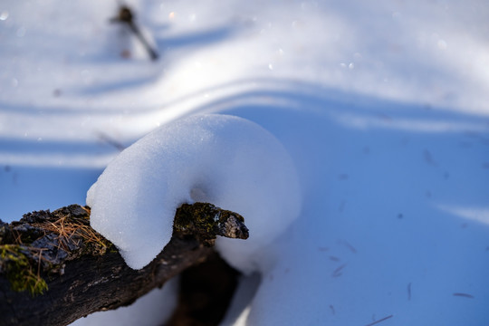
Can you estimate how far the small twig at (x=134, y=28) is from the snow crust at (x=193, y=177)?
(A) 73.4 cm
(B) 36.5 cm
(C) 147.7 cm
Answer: B
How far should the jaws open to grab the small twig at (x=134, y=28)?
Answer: 1.3 cm
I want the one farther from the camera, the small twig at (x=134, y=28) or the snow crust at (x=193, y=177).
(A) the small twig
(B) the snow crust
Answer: A
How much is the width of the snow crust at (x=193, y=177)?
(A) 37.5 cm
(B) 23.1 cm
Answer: B
